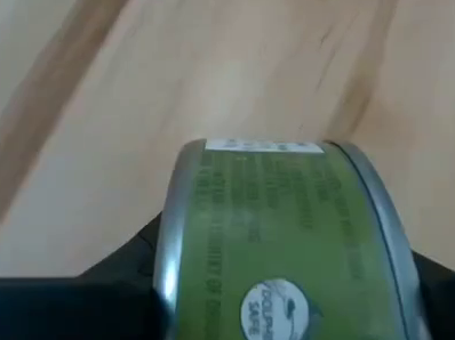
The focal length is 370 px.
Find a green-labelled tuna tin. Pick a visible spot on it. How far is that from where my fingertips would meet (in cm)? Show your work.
Where the fingertips would meet: pixel (248, 205), depth ≈ 11.0 cm
Green-labelled tuna tin: pixel (286, 269), depth ≈ 6.1 cm
Forward = object depth − fingertip depth = 6.1 − 11.0 = -4.9 cm
Right of the fingertips ≈ 0.2 cm
Down from the fingertips ≈ 0.2 cm
Straight-line distance = √(forward² + right² + down²) = √((-4.9)² + 0.2² + 0.2²) = 4.9 cm
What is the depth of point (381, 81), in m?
0.142
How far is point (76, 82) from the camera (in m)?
0.128
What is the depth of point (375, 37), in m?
0.145
